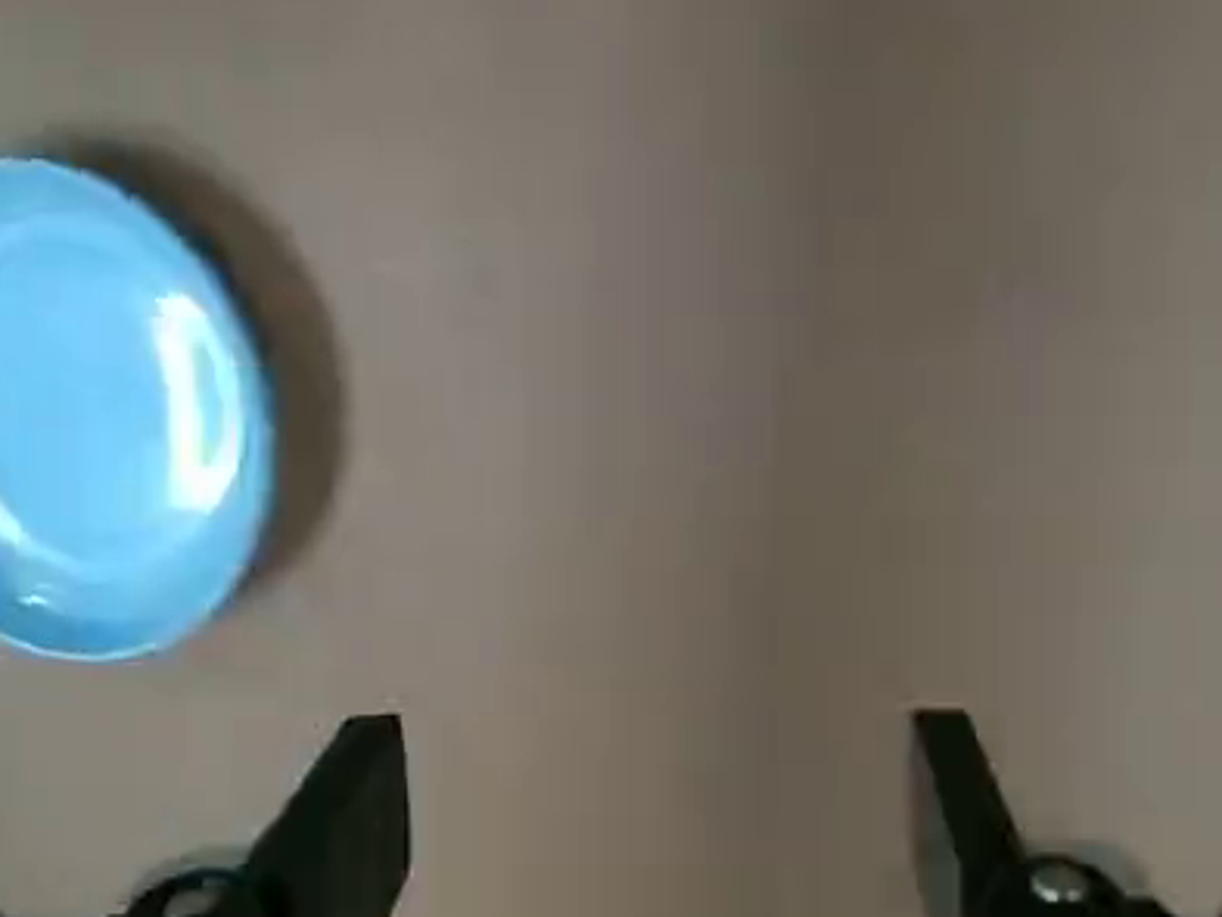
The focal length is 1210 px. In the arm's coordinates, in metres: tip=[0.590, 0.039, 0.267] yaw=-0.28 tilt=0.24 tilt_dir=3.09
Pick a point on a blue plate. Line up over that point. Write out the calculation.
Blue plate: pixel (54, 402)
Spot straight below the gripper: (886, 353)
Offset right in the image ≈ -0.344 m
Offset up in the image ≈ -0.033 m
Image right, in the arm's axes = (cos(yaw), sin(yaw)) = (cos(-0.28), sin(-0.28)) = (0.961, -0.276)
Image up, in the arm's axes = (-sin(yaw), cos(yaw)) = (0.276, 0.961)
Move = offset right × image right + offset up × image up = -0.344 × (0.961, -0.276) + (-0.033) × (0.276, 0.961) = (-0.340, 0.063) m
New position = tip + move = (0.590, 0.039) + (-0.340, 0.063) = (0.250, 0.102) m
Distance to move = √((-0.340)² + 0.063²) = 0.346 m
Lined up already (within 0.02 m)? 0.346 ≥ 0.02, so no
